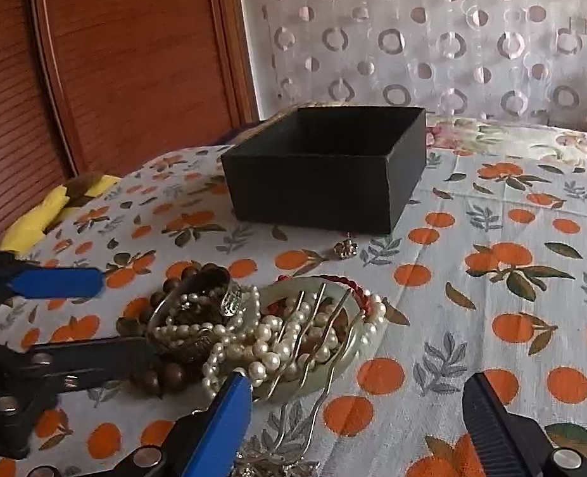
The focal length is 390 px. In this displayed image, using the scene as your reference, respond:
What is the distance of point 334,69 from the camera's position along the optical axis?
2.14 m

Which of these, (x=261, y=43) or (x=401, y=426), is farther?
(x=261, y=43)

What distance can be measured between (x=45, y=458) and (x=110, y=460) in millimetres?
47

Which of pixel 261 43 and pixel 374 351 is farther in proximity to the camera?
pixel 261 43

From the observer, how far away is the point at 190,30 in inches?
46.23

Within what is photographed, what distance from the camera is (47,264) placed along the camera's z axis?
0.34 m

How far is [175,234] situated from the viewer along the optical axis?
1.047ft

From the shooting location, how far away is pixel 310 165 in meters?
0.25

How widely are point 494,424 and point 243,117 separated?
1.55 meters

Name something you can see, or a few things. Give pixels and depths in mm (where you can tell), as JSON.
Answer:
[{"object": "black box", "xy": [327, 171], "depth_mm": 248}, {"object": "tangled pearl strands", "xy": [258, 339]}]

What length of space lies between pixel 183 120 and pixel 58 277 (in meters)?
1.14

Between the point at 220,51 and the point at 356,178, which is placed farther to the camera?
the point at 220,51

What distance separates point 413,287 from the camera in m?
0.21

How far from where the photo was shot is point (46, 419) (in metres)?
0.17

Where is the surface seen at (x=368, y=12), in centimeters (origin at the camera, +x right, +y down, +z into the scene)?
(35.8, -125.3, 186.6)

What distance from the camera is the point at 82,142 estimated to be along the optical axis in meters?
0.89

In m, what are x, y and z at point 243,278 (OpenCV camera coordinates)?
(-0.032, 0.025, 0.247)

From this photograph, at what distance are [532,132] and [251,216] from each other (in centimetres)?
117.3
